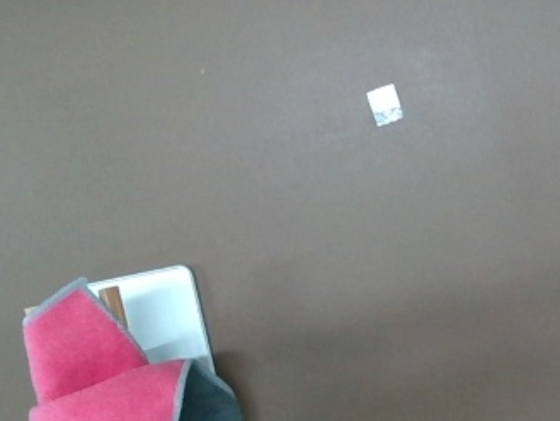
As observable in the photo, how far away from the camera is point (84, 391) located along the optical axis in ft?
1.597

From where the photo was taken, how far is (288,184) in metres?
0.584

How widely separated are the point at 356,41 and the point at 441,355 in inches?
11.13

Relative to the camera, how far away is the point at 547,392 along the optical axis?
547 millimetres

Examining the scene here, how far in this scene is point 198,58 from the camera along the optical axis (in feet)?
1.950

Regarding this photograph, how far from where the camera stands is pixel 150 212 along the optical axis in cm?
60.8

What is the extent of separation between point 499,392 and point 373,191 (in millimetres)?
208

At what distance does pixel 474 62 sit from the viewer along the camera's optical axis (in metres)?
0.548

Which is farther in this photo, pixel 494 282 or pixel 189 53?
pixel 189 53

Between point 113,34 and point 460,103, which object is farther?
point 113,34

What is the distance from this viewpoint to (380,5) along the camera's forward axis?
22.10 inches

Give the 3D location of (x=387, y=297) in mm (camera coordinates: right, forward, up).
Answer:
(94, 571, -76)

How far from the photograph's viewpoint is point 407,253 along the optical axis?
0.566 m

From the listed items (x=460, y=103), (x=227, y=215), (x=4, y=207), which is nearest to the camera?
(x=460, y=103)

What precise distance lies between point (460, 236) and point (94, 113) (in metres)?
0.339

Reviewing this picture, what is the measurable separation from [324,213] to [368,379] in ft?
0.495

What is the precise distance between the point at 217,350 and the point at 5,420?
0.675 ft

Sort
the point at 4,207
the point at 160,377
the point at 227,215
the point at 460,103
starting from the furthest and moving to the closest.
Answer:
the point at 4,207, the point at 227,215, the point at 460,103, the point at 160,377

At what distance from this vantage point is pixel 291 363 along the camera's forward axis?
1.936 ft

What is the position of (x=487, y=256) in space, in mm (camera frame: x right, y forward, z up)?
(180, 553, -40)

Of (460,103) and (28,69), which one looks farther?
(28,69)

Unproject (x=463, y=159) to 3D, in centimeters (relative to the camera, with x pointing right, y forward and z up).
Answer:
(15.9, 55.3, 4.4)

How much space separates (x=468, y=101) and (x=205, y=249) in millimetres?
265
